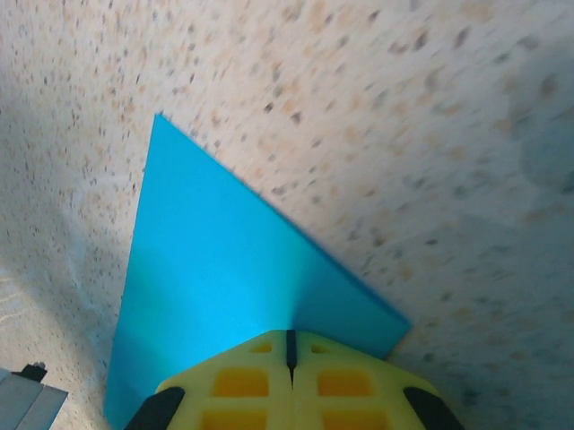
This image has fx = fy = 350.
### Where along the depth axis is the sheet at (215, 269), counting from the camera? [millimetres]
108mm

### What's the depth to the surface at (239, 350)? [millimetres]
77mm

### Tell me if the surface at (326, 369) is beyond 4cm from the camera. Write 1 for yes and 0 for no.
1

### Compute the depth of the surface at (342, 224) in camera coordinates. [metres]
0.078m

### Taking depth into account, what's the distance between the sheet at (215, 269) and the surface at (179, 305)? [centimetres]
3.0cm

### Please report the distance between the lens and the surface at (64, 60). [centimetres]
14.0cm

